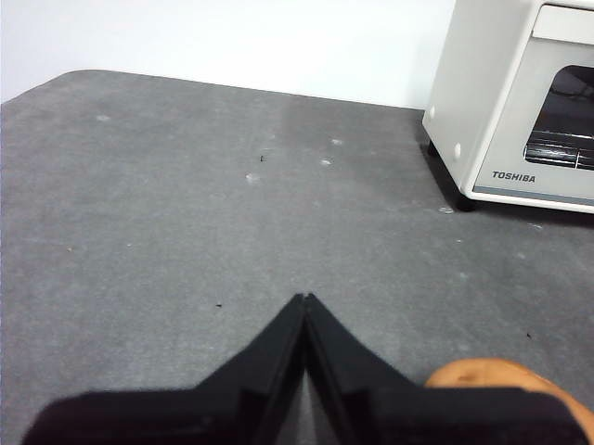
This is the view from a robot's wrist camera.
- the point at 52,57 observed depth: 69.0 centimeters
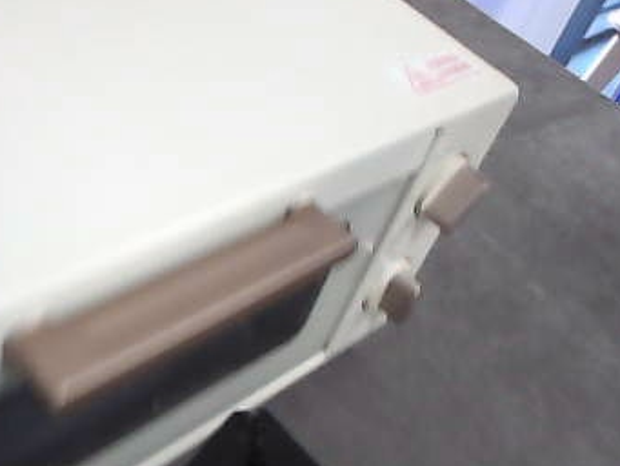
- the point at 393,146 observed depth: 34.9 centimeters
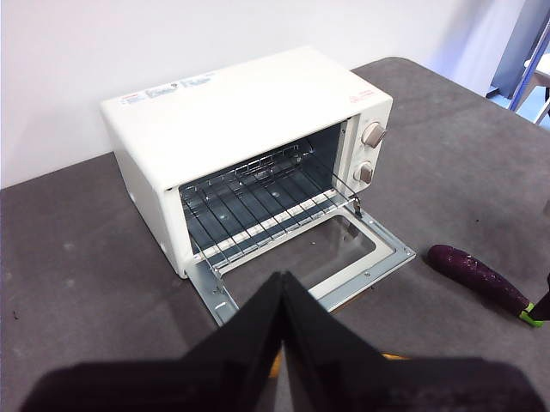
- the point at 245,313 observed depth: 9.8 centimeters
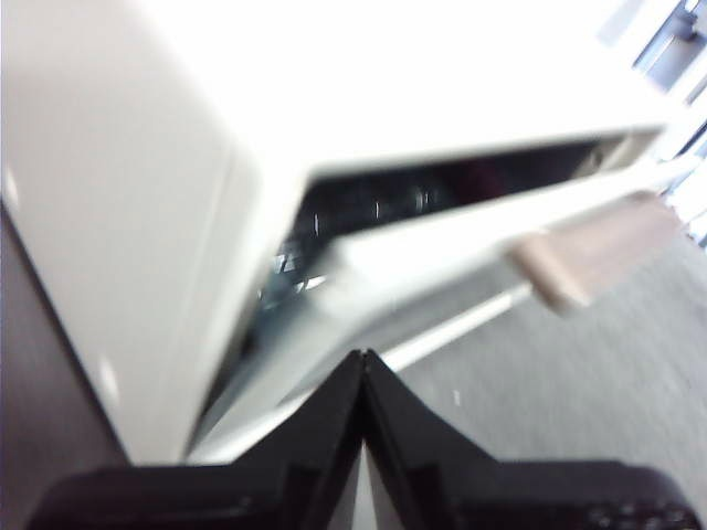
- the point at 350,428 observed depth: 10.1 centimeters
